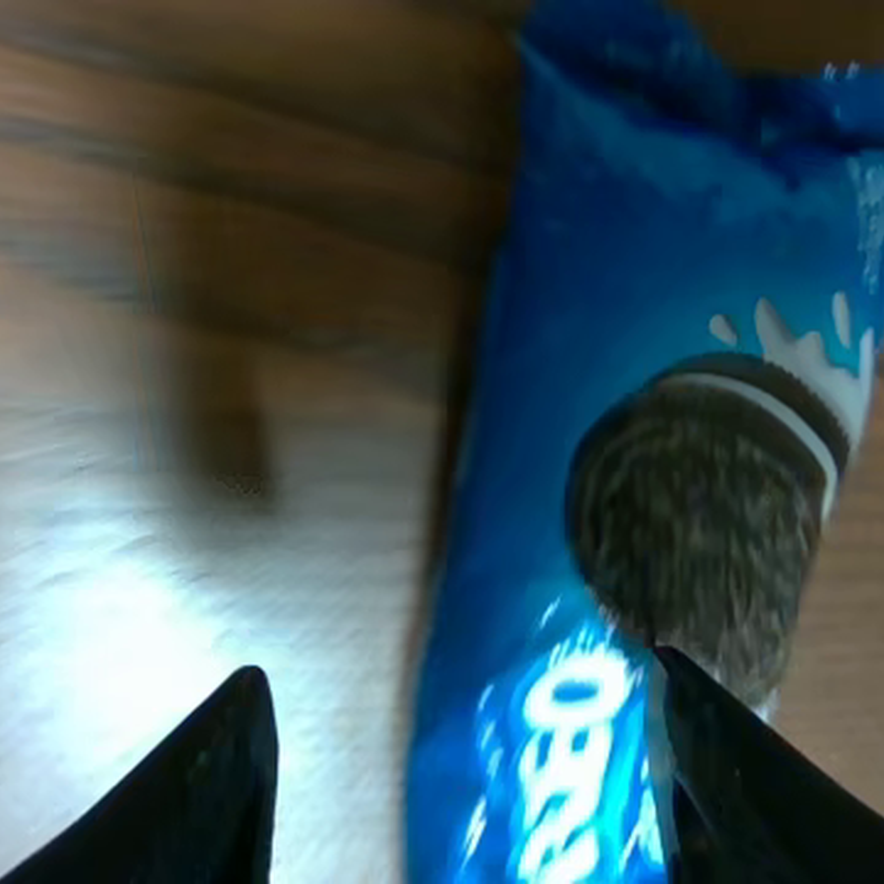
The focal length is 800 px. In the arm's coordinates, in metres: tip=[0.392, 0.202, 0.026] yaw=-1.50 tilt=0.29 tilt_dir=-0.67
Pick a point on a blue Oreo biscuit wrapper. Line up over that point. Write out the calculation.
Blue Oreo biscuit wrapper: pixel (723, 197)
Spot straight below the gripper: (398, 612)
Gap right in the image ≈ 0.040 m
Gap up in the image ≈ 0.062 m
Image right, in the arm's axes = (cos(yaw), sin(yaw)) = (cos(-1.50), sin(-1.50)) = (0.071, -0.997)
Image up, in the arm's axes = (-sin(yaw), cos(yaw)) = (0.997, 0.071)
Move = gap right × image right + gap up × image up = 0.040 × (0.071, -0.997) + 0.062 × (0.997, 0.071) = (0.065, -0.035) m
Goal = tip + move = (0.392, 0.202) + (0.065, -0.035) = (0.457, 0.167) m
Distance to move = √(0.065² + (-0.035)²) = 0.074 m
Lined up already (within 0.02 m)? 0.074 ≥ 0.02, so no
